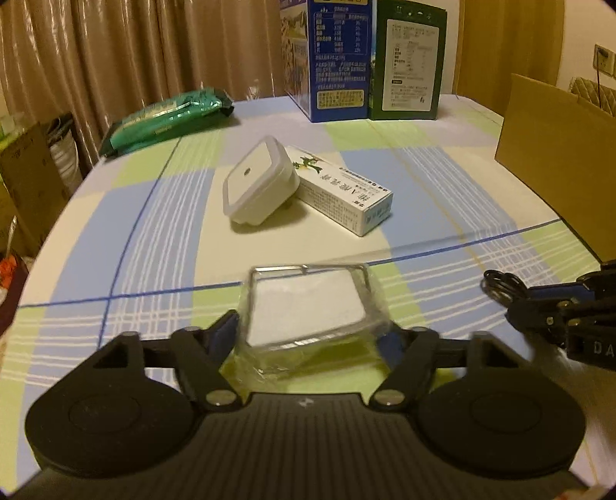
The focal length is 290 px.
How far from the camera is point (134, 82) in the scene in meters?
0.956

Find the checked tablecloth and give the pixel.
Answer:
[424,185]

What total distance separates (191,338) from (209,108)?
370 millimetres

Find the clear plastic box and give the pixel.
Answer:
[306,308]

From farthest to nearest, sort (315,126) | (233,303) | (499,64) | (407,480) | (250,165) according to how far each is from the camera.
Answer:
(499,64) → (315,126) → (250,165) → (233,303) → (407,480)

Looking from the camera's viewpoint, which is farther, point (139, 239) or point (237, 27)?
point (237, 27)

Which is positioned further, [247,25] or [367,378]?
[247,25]

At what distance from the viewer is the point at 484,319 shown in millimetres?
156

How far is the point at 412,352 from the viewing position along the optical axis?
3.22 inches

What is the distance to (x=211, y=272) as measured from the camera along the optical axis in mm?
193

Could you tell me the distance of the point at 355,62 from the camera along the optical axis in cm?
33.6

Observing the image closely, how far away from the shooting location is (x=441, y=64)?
34.3 centimetres

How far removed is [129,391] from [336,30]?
1.344 ft

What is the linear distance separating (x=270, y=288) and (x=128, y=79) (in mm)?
1373

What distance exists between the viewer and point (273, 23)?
954 millimetres

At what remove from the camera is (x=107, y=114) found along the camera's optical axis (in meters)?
0.994

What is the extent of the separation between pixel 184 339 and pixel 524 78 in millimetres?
390

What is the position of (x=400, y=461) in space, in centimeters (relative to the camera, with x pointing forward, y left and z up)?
(4.1, -1.8, -4.0)

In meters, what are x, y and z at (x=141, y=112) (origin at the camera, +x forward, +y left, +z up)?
(0.381, 0.272, 0.221)
